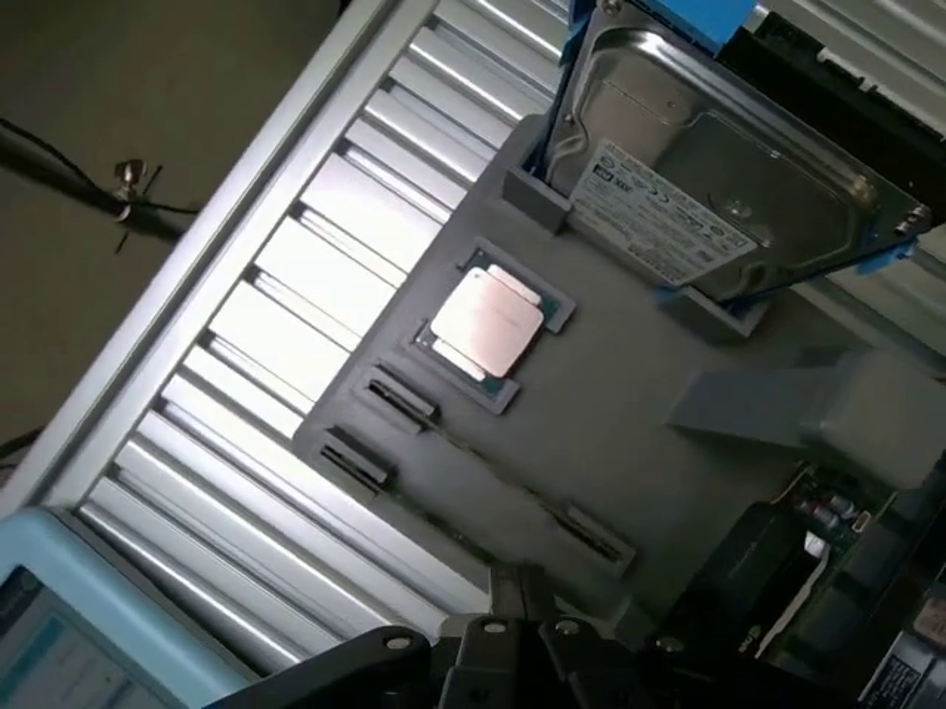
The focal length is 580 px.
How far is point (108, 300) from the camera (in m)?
1.066
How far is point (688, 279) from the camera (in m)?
0.247
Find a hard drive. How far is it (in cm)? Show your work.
Location: (701, 183)
Endpoints: (565, 89), (828, 271)
Apparent span = sqrt((828 - 565)^2 + (271 - 89)^2) = 320 px
Actual span: about 10.2 cm
Depth = focal length * actual span / apparent span = 580 * 10.2 / 320 = 18.5 cm
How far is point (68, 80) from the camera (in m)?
1.081
